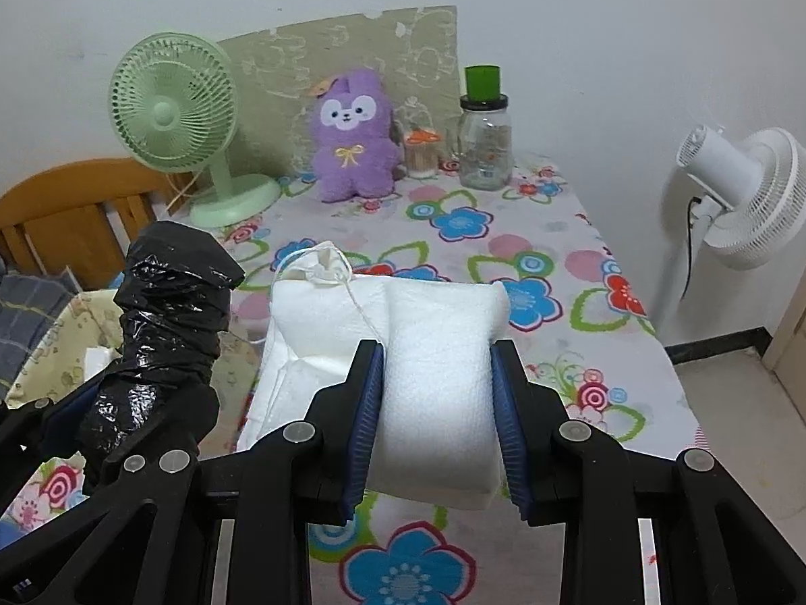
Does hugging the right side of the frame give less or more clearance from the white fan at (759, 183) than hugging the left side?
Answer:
Less
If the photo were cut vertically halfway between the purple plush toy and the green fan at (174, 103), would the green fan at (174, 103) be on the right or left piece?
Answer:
Left
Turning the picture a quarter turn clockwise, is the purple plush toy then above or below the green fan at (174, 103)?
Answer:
Below
